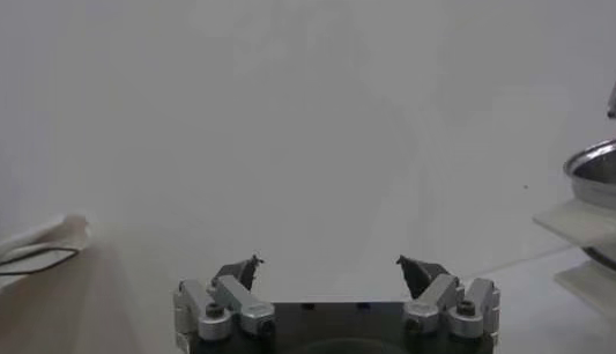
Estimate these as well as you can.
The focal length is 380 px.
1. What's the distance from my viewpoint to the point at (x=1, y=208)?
Around 655 mm.
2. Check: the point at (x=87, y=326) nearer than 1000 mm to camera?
yes
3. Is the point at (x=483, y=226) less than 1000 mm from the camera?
yes
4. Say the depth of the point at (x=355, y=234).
Around 673 mm.
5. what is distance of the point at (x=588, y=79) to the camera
The depth is 639 mm.
